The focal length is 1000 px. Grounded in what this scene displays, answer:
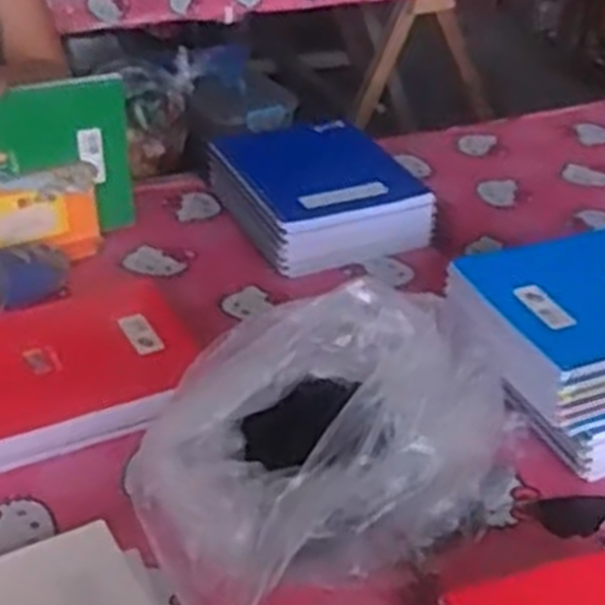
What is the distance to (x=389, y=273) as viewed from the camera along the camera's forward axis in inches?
49.45

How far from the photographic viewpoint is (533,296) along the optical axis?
97.5cm

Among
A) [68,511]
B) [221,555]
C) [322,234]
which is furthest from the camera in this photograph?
[322,234]

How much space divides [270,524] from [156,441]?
11.6cm

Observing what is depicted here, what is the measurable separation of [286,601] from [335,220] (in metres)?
0.56

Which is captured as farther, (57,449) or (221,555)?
(57,449)

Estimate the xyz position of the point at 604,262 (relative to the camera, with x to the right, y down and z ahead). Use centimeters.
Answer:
(31.1, -4.1, 102.7)

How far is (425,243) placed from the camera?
129.7cm

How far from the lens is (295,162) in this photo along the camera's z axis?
135.6cm

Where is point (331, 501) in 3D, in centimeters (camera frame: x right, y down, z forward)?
(2.3, 15.8, 78.4)

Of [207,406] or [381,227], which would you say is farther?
[381,227]

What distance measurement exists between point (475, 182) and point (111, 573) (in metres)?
0.90

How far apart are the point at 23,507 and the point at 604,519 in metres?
0.52

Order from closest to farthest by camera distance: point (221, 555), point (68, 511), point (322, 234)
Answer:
point (221, 555), point (68, 511), point (322, 234)

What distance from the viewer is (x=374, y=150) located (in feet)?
4.61

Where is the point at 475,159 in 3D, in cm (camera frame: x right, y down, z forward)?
(26.6, -21.8, 154.4)

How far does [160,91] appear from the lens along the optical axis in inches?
105.02

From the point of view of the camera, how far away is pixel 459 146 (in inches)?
61.91

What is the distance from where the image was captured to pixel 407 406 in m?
0.85

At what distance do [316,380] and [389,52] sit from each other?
213.6cm

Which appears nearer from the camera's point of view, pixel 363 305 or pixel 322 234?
pixel 363 305

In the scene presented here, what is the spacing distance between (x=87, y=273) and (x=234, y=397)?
0.47m

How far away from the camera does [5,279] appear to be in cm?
118.3
